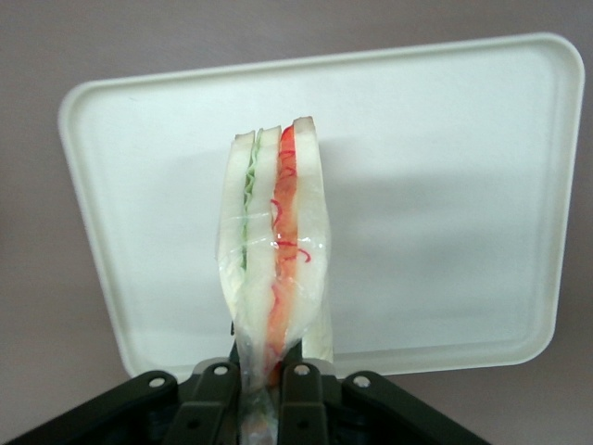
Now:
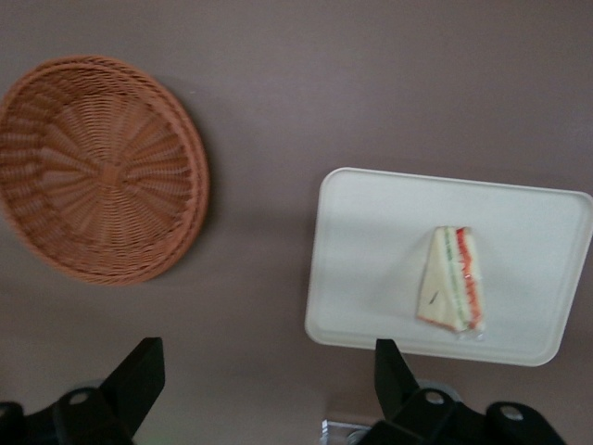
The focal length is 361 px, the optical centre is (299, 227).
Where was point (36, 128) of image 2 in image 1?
out of view
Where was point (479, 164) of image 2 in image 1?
[341, 23]
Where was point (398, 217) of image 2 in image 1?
[223, 156]
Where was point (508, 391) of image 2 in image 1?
[485, 407]
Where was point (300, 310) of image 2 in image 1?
[118, 343]
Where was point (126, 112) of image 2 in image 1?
out of view
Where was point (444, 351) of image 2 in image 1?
[367, 366]
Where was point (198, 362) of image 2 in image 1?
out of view
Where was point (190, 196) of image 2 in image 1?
out of view
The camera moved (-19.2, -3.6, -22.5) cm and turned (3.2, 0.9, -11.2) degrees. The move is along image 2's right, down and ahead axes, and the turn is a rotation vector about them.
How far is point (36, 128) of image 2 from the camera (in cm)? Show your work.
Same point in image 1: out of view, so can't triangulate
Estimated depth ≈ 48.0 cm
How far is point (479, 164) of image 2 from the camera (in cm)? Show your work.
Same point in image 1: (341, 23)
Lens distortion: small
With the camera's turn undone = (341, 23) rotated by (-3.2, -0.9, 11.2) degrees = (370, 60)
Disparity in x = 370 - 479 = -109 px
Pixels from centre = 370 - 299 = 71 px
Depth = (focal length * move right - pixels from centre * move ahead) / disparity = (361 * (-19.2) - 71 * (-22.5)) / (-109) = (-6931.2 - (-1597.5)) / (-109) = -5333.7 / (-109) = 48.9 cm
